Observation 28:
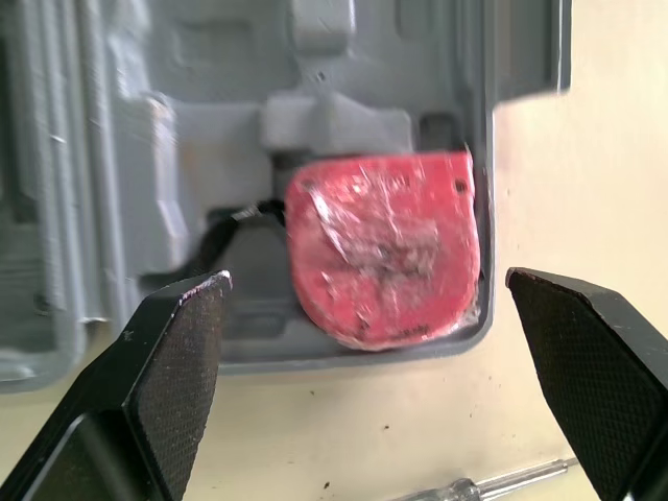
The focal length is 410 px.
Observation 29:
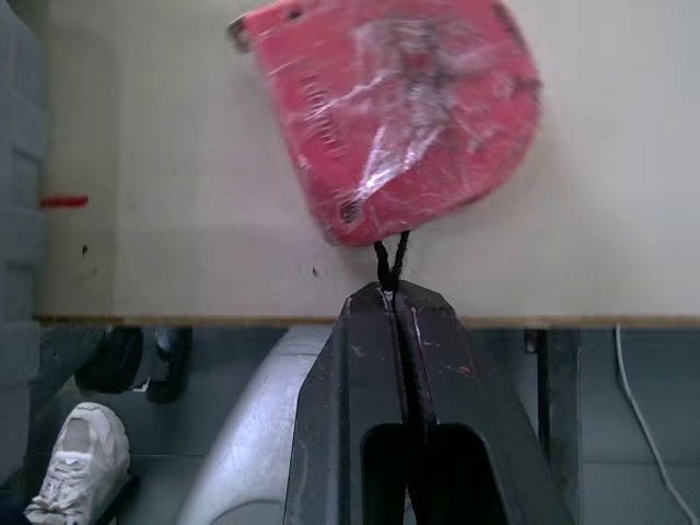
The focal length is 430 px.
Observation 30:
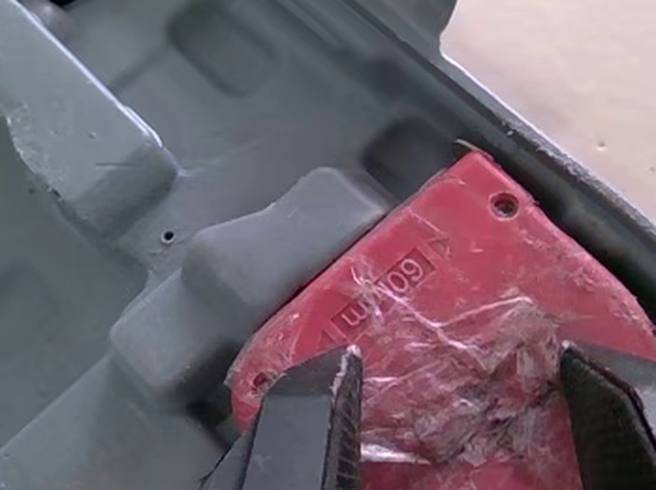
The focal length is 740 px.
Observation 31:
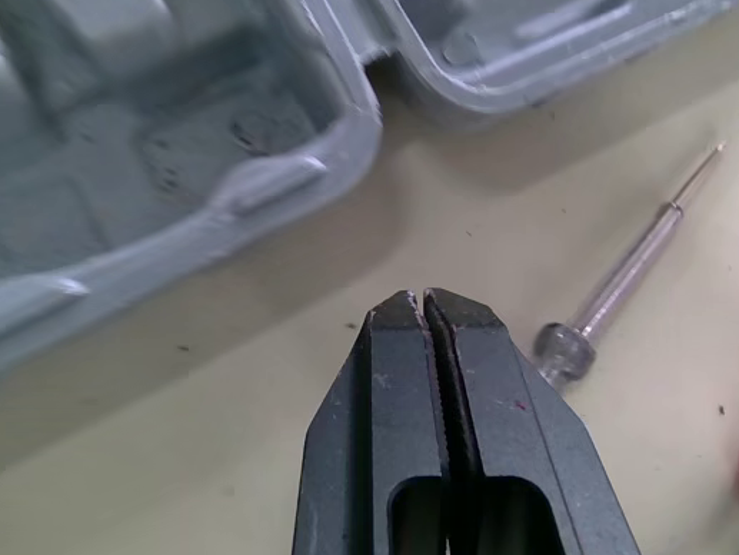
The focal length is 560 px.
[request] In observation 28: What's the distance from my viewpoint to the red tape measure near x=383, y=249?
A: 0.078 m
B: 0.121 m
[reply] B
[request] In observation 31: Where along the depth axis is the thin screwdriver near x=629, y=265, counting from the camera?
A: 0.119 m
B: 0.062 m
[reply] A
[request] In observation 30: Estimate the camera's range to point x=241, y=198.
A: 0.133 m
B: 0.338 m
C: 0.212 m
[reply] A
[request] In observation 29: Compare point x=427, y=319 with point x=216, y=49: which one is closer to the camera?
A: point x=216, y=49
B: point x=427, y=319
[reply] B
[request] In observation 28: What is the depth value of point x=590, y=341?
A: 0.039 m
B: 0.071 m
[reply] B
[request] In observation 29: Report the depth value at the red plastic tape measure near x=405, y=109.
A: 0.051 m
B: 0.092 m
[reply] B
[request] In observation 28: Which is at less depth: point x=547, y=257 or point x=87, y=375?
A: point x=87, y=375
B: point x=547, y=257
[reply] A
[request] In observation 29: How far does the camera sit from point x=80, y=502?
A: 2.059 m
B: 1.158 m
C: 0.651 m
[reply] C
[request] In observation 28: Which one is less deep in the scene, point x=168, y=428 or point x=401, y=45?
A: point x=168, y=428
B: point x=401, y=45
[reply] A
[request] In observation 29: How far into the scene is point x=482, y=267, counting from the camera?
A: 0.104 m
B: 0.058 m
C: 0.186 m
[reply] A
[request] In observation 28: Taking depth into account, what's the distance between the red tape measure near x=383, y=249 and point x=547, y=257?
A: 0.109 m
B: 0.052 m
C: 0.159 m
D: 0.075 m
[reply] D
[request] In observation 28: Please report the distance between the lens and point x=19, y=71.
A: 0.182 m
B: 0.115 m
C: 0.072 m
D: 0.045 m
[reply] B
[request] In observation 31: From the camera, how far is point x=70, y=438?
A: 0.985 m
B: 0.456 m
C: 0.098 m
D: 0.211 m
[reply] C
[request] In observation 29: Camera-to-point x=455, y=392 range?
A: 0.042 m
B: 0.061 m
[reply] B
